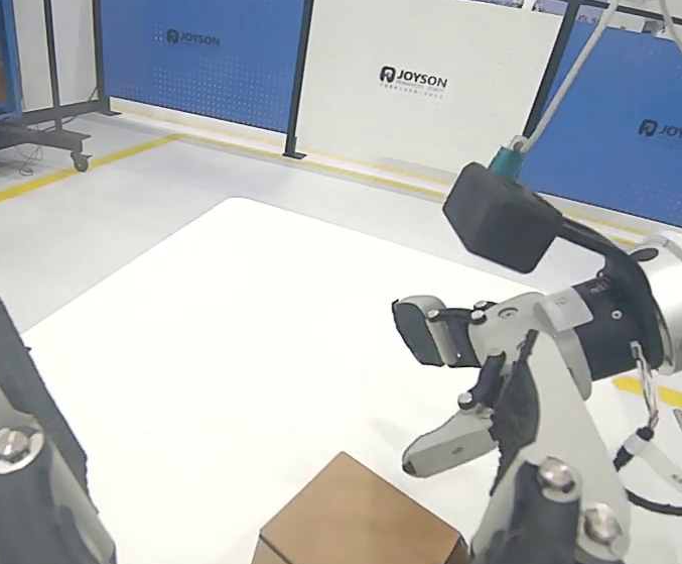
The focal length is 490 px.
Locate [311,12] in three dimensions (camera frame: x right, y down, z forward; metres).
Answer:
(-0.176, -1.611, 2.954)

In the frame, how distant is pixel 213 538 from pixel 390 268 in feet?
1.608

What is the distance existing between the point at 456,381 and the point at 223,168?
2611 millimetres

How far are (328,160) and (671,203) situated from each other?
2050 mm

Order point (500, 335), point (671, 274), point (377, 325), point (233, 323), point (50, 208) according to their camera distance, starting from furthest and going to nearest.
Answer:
point (50, 208), point (377, 325), point (233, 323), point (500, 335), point (671, 274)

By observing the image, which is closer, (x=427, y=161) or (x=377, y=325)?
(x=377, y=325)

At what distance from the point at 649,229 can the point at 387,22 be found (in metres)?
1.984

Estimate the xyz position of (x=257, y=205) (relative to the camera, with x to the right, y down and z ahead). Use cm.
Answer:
(-14.3, -13.0, 82.3)

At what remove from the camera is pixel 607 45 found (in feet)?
8.783

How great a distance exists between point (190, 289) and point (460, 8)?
2786mm

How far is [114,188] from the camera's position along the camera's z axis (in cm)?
234.1

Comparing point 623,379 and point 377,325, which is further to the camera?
point 623,379

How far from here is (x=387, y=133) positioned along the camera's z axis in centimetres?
316.9

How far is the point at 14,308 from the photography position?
4.577 feet

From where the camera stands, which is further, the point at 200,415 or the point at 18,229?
the point at 18,229

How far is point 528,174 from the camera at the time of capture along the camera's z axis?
306.7 centimetres

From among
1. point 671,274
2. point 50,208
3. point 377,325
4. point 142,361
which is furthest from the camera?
point 50,208

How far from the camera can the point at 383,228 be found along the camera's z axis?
2.508m

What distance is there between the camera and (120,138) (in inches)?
120.53

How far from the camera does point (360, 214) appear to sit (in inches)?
103.42

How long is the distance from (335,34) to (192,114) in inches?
45.88

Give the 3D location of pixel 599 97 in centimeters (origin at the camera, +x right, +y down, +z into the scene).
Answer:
(139.8, -99.6, 278.9)

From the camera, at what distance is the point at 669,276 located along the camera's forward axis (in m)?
0.259
